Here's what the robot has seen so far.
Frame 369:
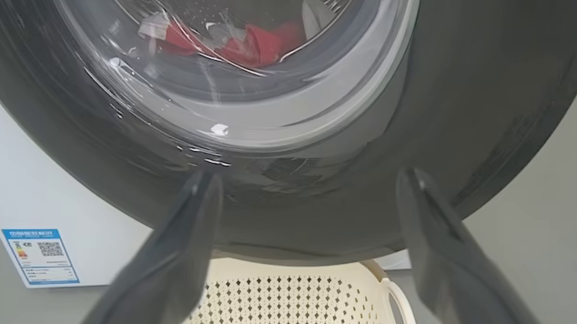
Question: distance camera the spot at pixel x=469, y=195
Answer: 29.6 centimeters

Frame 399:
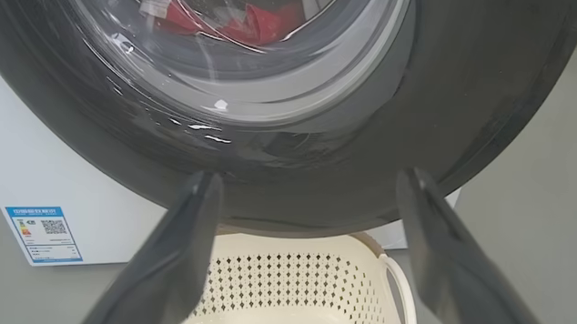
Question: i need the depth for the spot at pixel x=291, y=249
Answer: 57.1 centimeters

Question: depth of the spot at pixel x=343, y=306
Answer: 60.3 centimeters

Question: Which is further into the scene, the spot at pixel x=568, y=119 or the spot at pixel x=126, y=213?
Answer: The spot at pixel x=568, y=119

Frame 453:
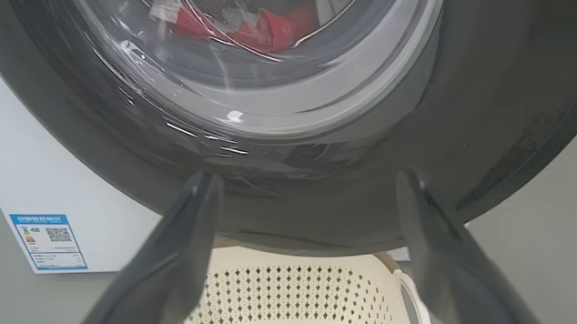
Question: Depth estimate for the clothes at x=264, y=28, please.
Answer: 49.7 centimeters

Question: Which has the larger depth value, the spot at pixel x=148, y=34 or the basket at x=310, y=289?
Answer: The basket at x=310, y=289

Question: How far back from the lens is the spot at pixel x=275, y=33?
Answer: 49.6 centimeters

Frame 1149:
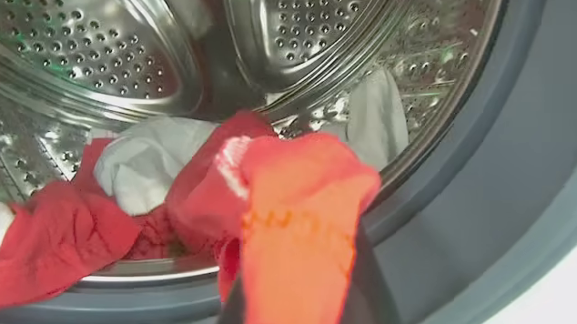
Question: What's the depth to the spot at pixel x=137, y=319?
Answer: 22.6 centimeters

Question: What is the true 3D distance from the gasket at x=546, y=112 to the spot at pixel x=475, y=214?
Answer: 4.4 centimeters

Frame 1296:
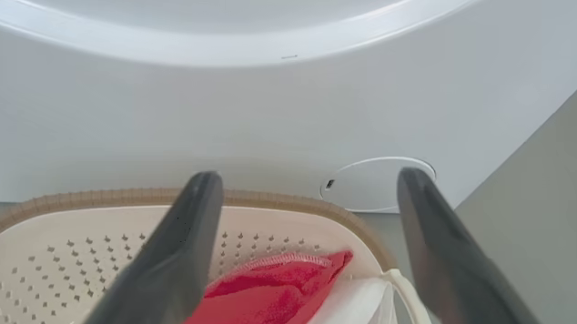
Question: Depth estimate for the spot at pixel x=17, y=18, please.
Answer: 25.9 centimeters

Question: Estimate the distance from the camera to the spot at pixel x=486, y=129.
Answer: 36.7 centimeters

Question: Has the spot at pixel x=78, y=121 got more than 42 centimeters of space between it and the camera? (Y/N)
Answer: N

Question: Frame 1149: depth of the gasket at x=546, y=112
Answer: 12.1 centimeters

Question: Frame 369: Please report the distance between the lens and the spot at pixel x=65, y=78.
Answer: 41.7 centimeters

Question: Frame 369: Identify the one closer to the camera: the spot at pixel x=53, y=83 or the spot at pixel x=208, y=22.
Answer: The spot at pixel x=53, y=83

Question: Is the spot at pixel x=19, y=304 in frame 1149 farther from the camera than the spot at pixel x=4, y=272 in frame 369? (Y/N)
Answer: N

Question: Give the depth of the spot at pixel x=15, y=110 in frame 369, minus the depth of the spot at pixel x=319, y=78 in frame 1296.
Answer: 11.7 centimeters

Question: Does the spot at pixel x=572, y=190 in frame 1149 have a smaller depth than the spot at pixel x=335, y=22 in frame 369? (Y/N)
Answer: Y

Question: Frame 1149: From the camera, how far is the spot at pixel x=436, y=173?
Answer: 16.7 centimeters

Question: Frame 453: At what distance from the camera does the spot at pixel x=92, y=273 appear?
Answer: 67.3 centimeters

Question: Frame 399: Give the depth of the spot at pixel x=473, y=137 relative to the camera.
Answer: 29.5 centimeters

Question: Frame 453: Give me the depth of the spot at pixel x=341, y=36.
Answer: 45.7 centimeters

